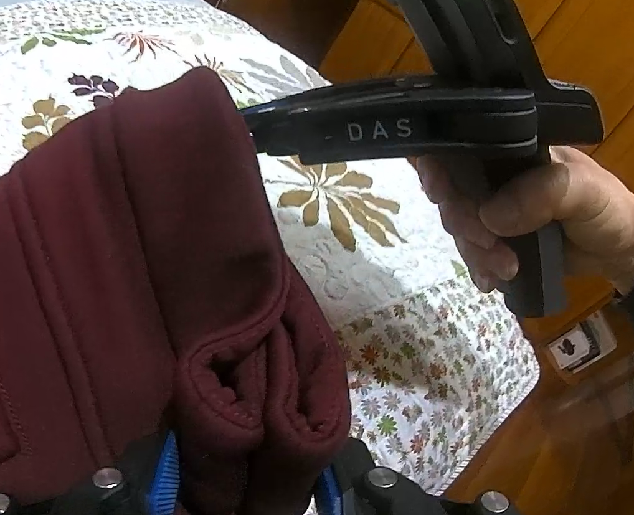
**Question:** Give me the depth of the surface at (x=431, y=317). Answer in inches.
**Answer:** Approximately 12.3 inches.

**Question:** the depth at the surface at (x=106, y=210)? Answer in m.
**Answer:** Looks like 0.111 meters.

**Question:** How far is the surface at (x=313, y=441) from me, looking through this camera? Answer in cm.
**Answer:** I'd estimate 7.6 centimeters.

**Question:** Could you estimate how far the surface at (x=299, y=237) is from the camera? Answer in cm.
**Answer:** About 28.3 centimeters.

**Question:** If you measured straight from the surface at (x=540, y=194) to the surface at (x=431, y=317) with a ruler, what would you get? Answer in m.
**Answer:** I get 0.202 meters.

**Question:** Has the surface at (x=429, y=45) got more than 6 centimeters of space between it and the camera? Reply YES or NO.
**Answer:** YES

